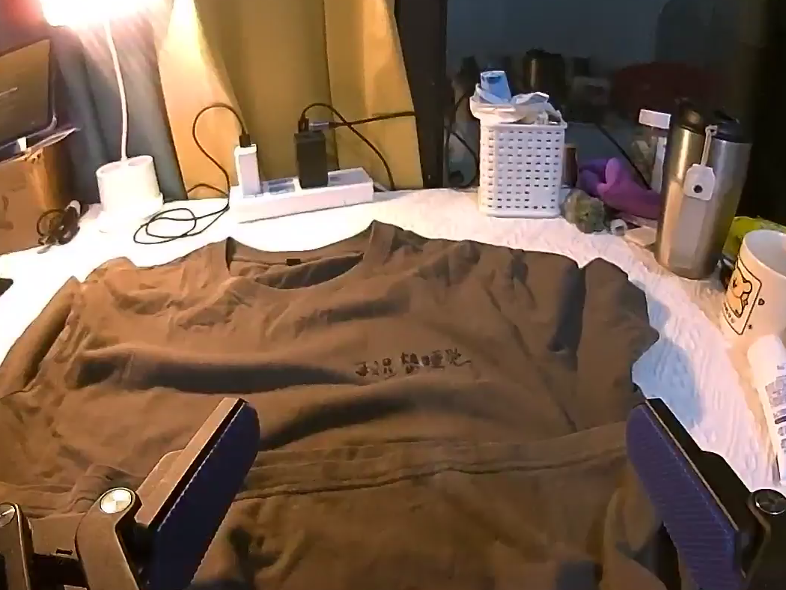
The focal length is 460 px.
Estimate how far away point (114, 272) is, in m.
0.377
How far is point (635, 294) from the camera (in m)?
0.375
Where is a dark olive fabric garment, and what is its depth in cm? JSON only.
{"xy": [436, 540], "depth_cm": 20.5}
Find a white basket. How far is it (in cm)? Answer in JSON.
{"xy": [519, 155], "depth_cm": 50.6}
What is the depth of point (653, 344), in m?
0.338
